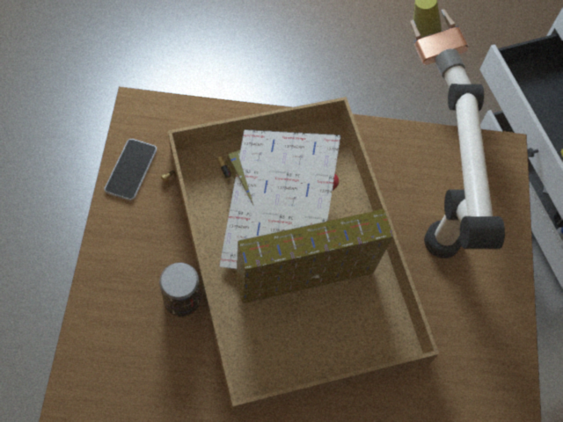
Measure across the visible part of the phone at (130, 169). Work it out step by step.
Physical size ~ 6.9 cm
Endpoints: (117, 163), (145, 176)
Size in pixels = sqrt((145 - 117)**2 + (176 - 163)**2) = 31 px
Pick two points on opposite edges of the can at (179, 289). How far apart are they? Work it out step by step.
Physical size ~ 7.0 cm
Endpoints: (161, 292), (198, 287)
Size in pixels = sqrt((198 - 161)**2 + (292 - 287)**2) = 37 px
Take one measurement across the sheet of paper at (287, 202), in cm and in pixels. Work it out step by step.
Physical size ~ 20.5 cm
Endpoints: (233, 194), (328, 208)
Size in pixels = sqrt((328 - 233)**2 + (208 - 194)**2) = 96 px
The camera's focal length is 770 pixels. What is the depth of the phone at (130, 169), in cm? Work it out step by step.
Depth = focal length * physical size / size in pixels = 770 * 6.9 / 31 = 171.4 cm
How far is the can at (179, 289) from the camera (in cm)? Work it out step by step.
Depth = focal length * physical size / size in pixels = 770 * 7.0 / 37 = 145.7 cm
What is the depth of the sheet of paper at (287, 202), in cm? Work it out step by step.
Depth = focal length * physical size / size in pixels = 770 * 20.5 / 96 = 164.4 cm
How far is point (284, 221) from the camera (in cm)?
154.8
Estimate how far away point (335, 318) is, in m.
1.54
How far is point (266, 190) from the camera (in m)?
1.58
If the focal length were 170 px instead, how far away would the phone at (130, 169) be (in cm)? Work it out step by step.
Depth = focal length * physical size / size in pixels = 170 * 6.9 / 31 = 37.8 cm
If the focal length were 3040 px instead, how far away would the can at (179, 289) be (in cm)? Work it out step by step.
Depth = focal length * physical size / size in pixels = 3040 * 7.0 / 37 = 575.1 cm
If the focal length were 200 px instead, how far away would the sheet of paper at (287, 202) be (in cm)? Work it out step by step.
Depth = focal length * physical size / size in pixels = 200 * 20.5 / 96 = 42.7 cm
